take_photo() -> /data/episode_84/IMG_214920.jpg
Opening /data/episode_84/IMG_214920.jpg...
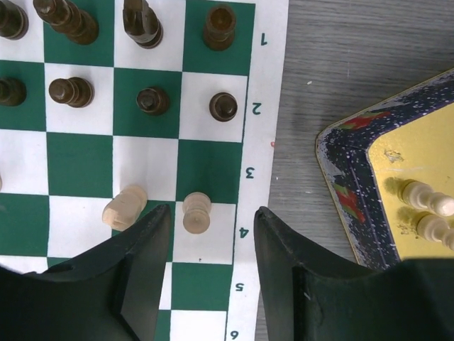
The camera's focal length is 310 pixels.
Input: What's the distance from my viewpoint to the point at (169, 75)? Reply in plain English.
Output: Around 16.7 centimetres.
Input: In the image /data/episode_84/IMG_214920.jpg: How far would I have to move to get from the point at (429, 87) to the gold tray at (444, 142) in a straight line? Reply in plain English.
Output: Roughly 4.3 centimetres.
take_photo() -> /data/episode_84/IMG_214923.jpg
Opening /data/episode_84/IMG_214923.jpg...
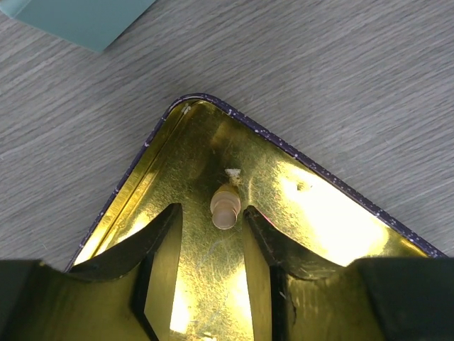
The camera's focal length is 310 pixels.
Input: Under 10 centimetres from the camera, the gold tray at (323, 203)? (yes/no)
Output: no
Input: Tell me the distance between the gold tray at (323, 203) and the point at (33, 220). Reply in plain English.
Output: My estimate is 17.2 centimetres.
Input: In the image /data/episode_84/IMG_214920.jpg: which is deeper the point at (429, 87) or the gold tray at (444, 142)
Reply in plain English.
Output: It would be the gold tray at (444, 142).
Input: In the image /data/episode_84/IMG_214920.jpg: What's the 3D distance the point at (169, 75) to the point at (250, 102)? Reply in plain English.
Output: Looks like 4.7 centimetres.
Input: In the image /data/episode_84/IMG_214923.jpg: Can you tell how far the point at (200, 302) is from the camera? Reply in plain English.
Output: Approximately 18.4 centimetres.
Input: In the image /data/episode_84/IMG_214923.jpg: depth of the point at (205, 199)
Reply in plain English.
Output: Around 17.2 centimetres.
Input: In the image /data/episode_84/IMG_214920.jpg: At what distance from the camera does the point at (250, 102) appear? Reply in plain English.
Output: The camera is 17.3 centimetres from the point at (250, 102).
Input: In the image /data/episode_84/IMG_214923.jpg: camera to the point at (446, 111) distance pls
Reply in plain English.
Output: About 16.5 centimetres.
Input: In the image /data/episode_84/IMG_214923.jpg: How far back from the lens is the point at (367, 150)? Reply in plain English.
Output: It's 16.9 centimetres away.
